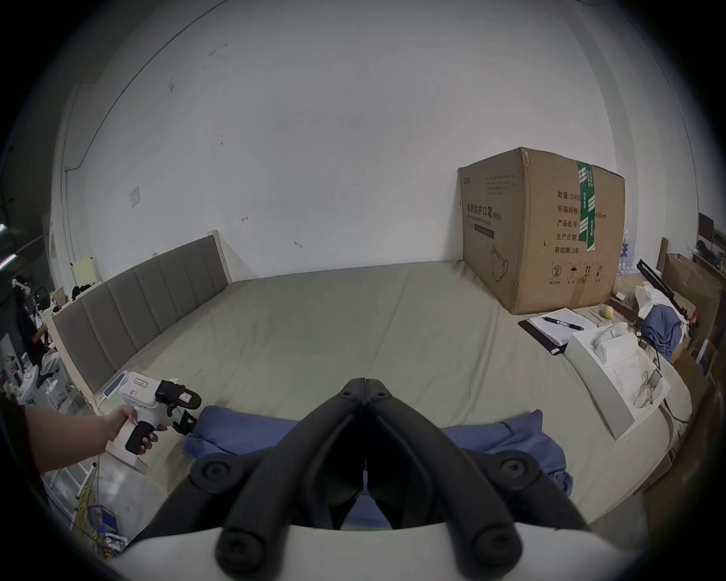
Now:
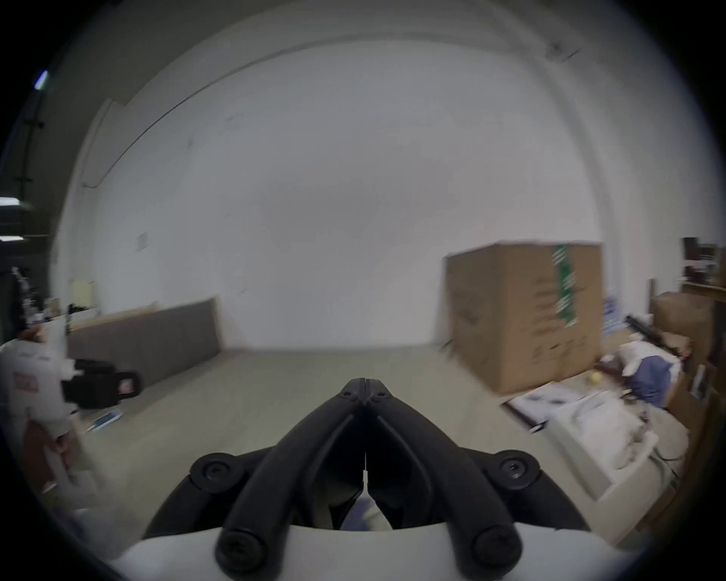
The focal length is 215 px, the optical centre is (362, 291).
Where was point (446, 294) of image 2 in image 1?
[459, 209]
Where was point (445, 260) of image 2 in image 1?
[459, 171]
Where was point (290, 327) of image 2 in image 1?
[296, 250]
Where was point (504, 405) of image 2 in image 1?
[522, 323]
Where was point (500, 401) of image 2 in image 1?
[517, 319]
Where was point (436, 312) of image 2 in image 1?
[448, 228]
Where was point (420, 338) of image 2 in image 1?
[431, 254]
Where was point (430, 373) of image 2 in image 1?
[445, 287]
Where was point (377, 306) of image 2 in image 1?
[385, 221]
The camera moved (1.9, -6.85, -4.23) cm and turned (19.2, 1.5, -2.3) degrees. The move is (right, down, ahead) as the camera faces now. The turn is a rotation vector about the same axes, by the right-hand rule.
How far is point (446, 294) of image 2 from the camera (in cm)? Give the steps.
Match in image 1: (459, 209)
Lens distortion: too large to triangulate
Estimated depth ≈ 115.1 cm
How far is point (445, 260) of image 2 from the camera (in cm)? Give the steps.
Match in image 1: (459, 171)
Lens distortion: too large to triangulate
Estimated depth ≈ 113.6 cm
